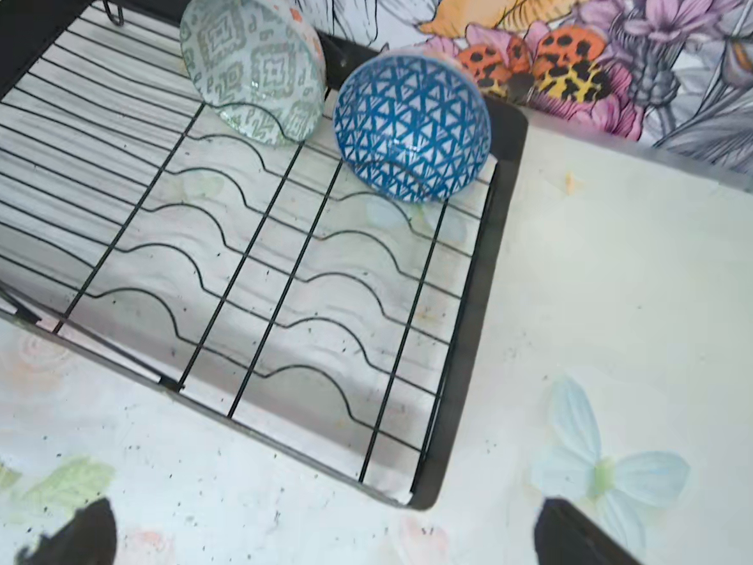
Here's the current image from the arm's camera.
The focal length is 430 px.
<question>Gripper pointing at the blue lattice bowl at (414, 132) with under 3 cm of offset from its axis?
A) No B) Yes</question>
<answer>A</answer>
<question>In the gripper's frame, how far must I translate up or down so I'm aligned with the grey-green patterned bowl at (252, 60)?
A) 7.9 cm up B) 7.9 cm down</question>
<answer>A</answer>
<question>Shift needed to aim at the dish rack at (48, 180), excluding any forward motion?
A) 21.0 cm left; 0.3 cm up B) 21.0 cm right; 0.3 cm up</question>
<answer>A</answer>
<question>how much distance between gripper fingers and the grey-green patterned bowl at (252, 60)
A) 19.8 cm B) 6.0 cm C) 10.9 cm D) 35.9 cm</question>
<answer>D</answer>
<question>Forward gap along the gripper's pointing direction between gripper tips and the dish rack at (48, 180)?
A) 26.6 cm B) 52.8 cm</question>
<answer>A</answer>
